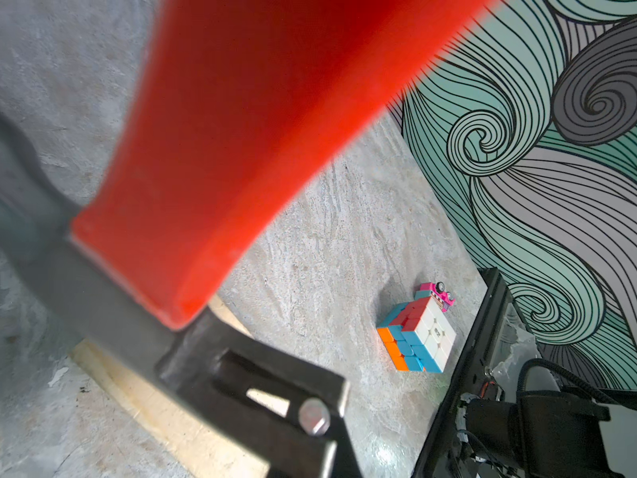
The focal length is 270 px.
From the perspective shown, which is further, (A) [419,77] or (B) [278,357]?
(A) [419,77]

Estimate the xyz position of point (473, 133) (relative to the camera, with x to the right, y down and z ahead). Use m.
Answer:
(0.282, -0.178, 0.495)

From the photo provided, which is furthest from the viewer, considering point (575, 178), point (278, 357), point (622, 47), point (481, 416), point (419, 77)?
point (419, 77)

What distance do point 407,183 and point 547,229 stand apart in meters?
0.269

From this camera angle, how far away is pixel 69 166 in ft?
0.658

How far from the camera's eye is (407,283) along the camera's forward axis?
38.8 centimetres

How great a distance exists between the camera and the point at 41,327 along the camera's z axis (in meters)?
0.166

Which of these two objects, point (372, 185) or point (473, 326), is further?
point (473, 326)

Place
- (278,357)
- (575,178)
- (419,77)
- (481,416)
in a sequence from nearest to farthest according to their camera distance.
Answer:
(278,357) → (481,416) → (575,178) → (419,77)

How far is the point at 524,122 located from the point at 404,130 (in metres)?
0.198

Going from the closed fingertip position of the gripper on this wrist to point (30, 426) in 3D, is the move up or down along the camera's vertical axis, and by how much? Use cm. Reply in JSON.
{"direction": "down", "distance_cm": 5.1}

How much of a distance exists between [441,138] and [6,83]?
58.1 centimetres

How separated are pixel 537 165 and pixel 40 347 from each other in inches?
25.38

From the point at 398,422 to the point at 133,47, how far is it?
0.459 meters

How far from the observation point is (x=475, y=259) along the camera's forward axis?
23.05 inches

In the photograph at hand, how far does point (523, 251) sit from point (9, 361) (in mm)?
693

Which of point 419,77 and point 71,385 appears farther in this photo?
point 419,77

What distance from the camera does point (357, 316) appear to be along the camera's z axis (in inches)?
12.46

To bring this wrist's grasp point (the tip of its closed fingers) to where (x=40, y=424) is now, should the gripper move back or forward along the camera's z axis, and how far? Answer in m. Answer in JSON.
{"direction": "forward", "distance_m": 0.059}

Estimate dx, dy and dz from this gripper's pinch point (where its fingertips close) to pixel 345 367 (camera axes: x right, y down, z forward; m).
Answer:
(0.030, 0.077, 0.191)

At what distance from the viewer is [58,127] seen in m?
0.204

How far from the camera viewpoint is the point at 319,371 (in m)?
0.087

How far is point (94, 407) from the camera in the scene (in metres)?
0.169

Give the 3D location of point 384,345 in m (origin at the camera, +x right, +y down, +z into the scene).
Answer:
(0.081, 0.122, 0.326)

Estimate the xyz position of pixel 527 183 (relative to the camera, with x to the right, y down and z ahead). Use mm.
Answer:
(367, -90, 479)

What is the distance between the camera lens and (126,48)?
25.4 cm

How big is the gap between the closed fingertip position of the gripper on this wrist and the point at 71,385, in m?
0.175
